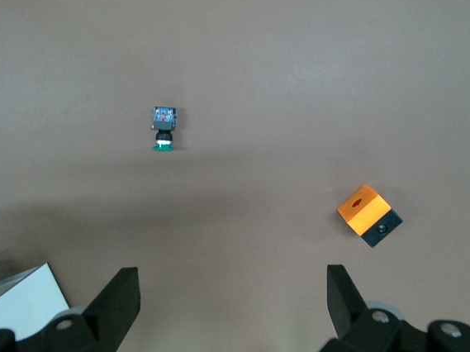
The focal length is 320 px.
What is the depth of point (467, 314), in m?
0.642
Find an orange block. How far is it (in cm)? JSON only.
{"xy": [365, 207], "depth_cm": 53.6}
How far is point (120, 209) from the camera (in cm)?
62.0
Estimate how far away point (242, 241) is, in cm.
62.6
